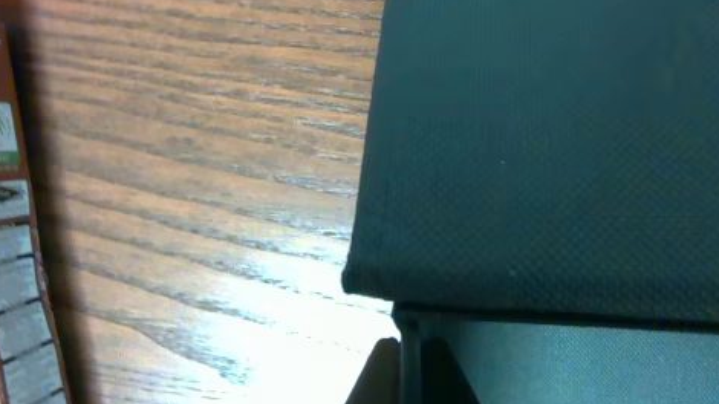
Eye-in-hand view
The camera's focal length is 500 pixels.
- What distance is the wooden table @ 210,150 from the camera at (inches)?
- Approximately 6 inches.
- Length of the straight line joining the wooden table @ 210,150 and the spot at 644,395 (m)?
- Best guess: 0.15 metres.
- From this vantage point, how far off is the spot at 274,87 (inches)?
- It's 6 inches away.
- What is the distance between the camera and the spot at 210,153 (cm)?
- Roughly 17 centimetres from the viewpoint.
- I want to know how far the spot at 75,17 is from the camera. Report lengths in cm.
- It's about 17 centimetres away.
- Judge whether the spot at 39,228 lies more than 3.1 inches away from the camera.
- Yes
